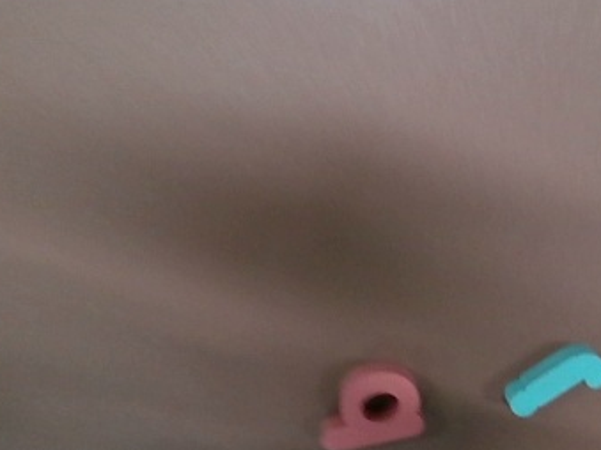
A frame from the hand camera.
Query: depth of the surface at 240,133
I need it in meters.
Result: That's 0.196 meters.
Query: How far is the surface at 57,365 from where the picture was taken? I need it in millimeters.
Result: 216 millimeters from the camera.
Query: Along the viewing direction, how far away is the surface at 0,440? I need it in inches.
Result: Maybe 8.8 inches.
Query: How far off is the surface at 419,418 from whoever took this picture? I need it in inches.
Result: It's 8.2 inches away.
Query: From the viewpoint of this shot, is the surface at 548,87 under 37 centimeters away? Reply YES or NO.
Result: YES
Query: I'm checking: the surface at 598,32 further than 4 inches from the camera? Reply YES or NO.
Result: YES
